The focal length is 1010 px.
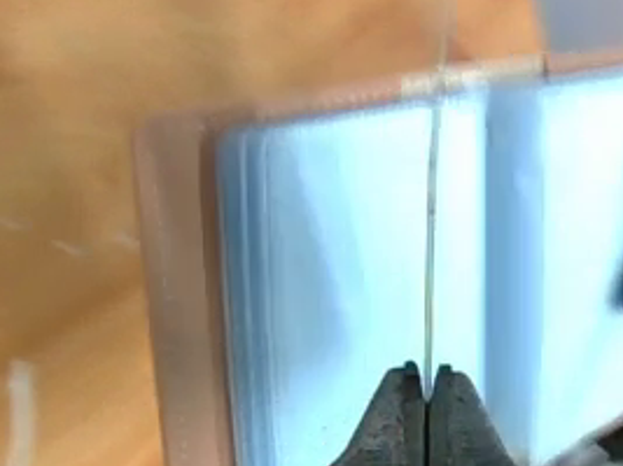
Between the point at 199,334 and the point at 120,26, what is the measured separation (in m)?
0.189

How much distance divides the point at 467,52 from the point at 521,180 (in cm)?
39.1

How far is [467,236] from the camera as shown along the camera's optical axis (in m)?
0.217

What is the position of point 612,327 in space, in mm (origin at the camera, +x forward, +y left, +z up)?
(252, -78, -24)

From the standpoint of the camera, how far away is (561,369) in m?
0.241

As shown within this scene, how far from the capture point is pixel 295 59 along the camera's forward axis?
17.00 inches

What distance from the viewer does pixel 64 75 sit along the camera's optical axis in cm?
32.0

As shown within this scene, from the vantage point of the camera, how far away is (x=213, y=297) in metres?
0.178

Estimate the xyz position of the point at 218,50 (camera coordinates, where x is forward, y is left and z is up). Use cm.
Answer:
(38.8, 3.4, 6.8)

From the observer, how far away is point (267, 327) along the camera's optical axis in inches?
7.09

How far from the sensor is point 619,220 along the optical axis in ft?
0.796

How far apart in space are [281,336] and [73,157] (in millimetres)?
159

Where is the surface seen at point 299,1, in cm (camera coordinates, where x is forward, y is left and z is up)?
(43.9, 0.4, 9.9)

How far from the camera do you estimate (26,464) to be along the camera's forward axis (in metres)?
0.292

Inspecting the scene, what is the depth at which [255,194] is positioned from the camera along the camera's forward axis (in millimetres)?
174

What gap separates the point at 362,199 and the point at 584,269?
7.5cm

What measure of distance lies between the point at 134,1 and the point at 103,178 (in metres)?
0.065

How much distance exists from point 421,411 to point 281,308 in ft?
0.208
